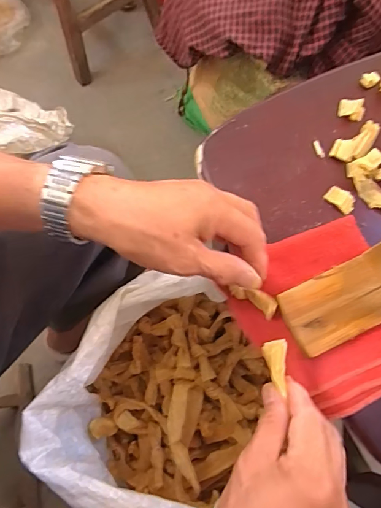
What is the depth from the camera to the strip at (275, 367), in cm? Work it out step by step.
Opposite edges: (282, 339), (282, 396)
Real span across the view ≈ 4.3 cm
Span in the image = 396 − 339 = 57 px
Focal length ≈ 400 px
Depth = focal length × real span / span in the image = 400 × 4.3 / 57 = 30.2 cm
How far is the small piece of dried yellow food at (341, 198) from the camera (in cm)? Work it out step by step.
Opposite edges: (328, 190), (353, 209)
Real span across the view ≈ 3.1 cm
Span in the image = √((353 − 328)² + (209 − 190)²) = 31 px
Depth = focal length × real span / span in the image = 400 × 3.1 / 31 = 40.0 cm
